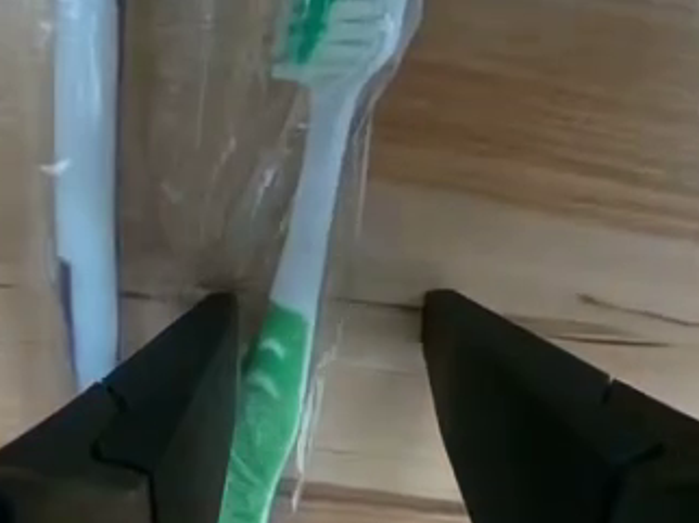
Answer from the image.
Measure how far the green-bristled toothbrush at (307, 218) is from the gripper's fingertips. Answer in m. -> Close to 0.019 m.
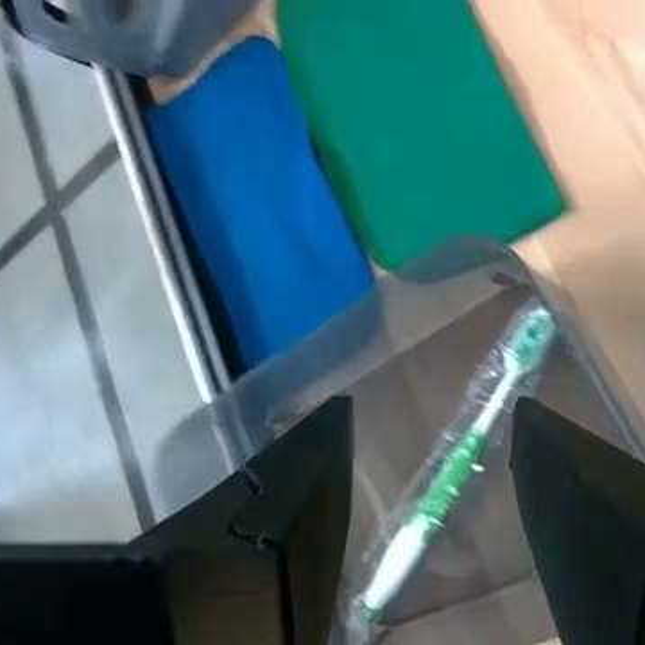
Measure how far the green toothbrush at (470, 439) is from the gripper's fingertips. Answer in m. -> Close to 0.165 m.
